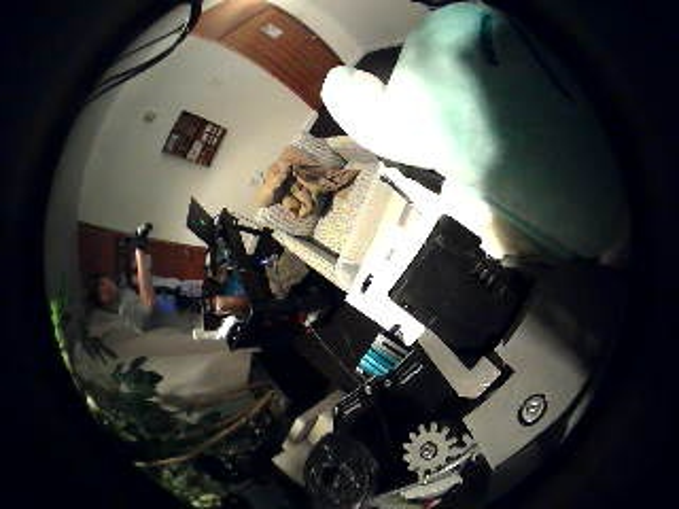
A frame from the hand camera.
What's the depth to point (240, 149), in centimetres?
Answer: around 175 centimetres
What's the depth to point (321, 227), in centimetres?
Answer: around 106 centimetres
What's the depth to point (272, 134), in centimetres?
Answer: around 194 centimetres
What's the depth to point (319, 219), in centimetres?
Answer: around 109 centimetres
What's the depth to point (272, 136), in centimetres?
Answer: around 196 centimetres
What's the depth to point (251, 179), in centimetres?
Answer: around 203 centimetres
